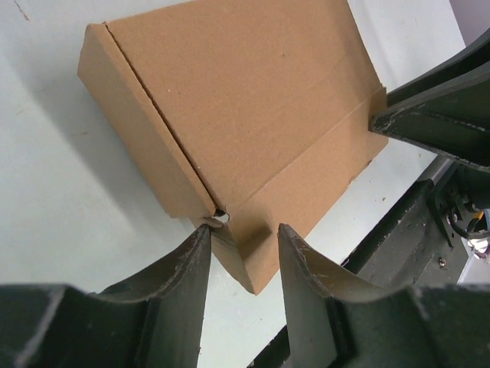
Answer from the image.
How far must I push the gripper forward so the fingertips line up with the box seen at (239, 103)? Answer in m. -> 0.046 m.
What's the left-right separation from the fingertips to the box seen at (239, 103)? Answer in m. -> 0.002 m left.
